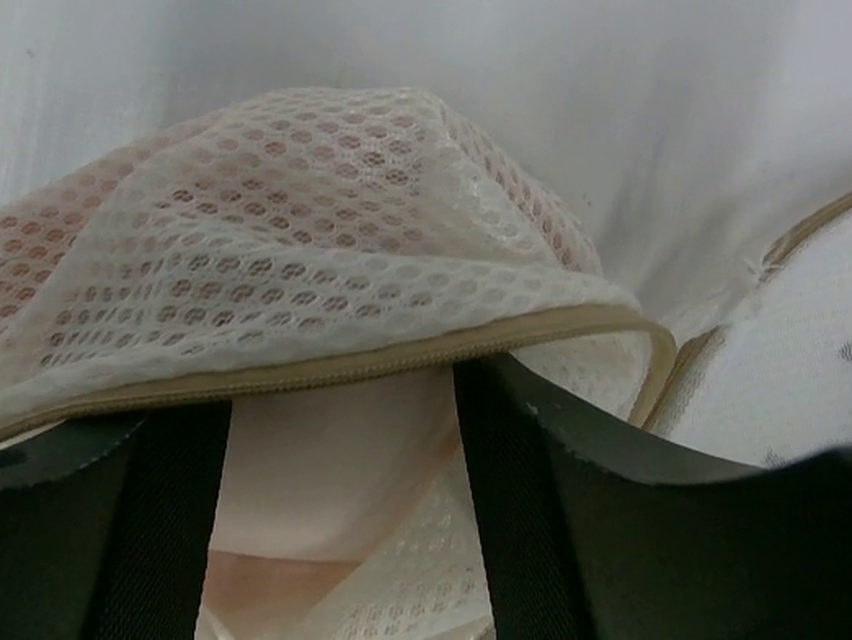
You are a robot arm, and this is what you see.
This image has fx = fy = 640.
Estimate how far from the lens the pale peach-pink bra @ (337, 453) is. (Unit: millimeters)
137
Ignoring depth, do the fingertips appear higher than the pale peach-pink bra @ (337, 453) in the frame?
yes
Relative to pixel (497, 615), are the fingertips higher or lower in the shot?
higher
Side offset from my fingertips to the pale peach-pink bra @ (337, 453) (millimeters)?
left: 1
